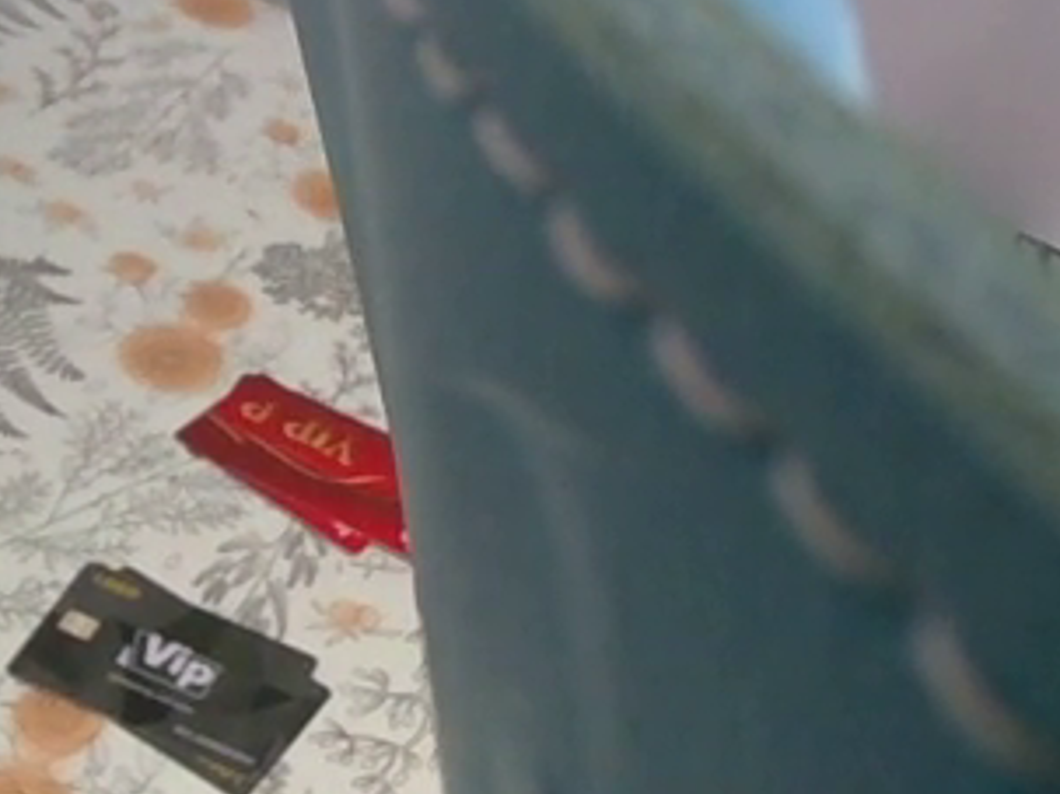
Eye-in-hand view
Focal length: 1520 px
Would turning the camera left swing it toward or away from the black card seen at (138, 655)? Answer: toward
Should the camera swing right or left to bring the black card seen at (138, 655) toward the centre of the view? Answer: left
